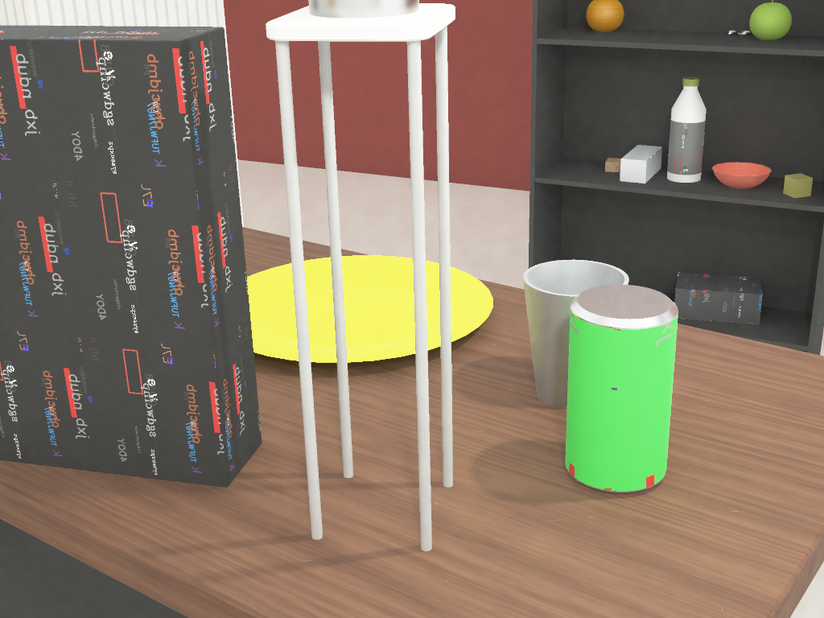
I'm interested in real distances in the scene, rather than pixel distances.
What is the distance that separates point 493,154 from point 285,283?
305.0cm

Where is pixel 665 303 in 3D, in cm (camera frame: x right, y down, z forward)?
(15.7, -0.3, 65.3)

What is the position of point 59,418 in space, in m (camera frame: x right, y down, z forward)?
(-0.237, 0.074, 0.711)

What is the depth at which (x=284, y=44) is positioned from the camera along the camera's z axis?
0.530m

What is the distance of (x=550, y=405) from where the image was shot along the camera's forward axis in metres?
0.793

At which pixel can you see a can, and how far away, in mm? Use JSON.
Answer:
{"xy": [620, 387], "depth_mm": 645}

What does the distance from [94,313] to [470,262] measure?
2619mm

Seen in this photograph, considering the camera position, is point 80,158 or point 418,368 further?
point 80,158

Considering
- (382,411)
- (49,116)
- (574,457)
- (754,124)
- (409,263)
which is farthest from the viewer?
(754,124)

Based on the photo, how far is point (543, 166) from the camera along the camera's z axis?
2.132m

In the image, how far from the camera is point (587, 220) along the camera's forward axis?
2.261 meters

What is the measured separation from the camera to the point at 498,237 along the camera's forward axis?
3.475m

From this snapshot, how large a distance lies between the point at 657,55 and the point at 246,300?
1567 mm

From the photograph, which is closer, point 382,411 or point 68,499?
point 68,499

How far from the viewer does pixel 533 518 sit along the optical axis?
25.81 inches

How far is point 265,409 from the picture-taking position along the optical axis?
2.626 ft

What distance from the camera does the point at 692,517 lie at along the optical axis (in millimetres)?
653

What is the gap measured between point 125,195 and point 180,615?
1.061 metres
